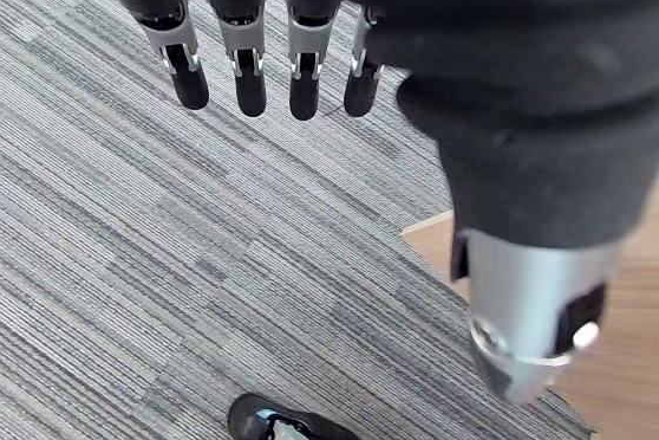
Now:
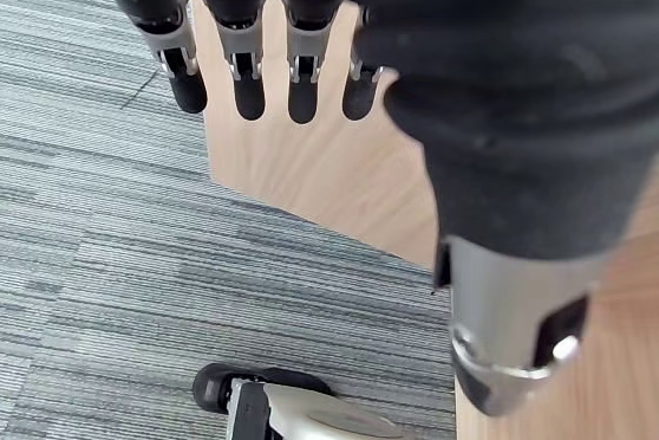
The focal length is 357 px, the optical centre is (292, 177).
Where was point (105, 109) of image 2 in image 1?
hidden
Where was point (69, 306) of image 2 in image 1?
[227, 299]
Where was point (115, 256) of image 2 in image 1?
[279, 266]
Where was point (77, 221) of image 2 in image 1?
[256, 216]
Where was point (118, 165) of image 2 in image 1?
[305, 173]
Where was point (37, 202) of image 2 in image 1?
[226, 182]
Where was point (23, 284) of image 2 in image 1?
[194, 259]
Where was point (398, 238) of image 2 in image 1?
[592, 394]
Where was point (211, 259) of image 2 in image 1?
[365, 309]
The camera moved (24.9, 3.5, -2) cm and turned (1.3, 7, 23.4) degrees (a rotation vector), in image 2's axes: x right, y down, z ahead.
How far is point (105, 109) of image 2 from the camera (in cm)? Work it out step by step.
In image 1: hidden, so can't triangulate
Estimated depth ~ 66.1 cm
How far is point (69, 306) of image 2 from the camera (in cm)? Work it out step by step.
In image 1: (227, 299)
Lens distortion: small
With the camera's turn undone = (227, 299) rotated by (-1.3, -7, -23.4) degrees = (239, 336)
Shift in x = 239 - 69 = 170 px
Pixels from centre = 239 - 292 = -53 px
Depth = (focal length * move right - pixels from centre * move ahead) / shift = (357 * 24.9 - (-53) * (-2)) / 170 = (8889.3 - 106) / 170 = 8783.3 / 170 = 51.7 cm
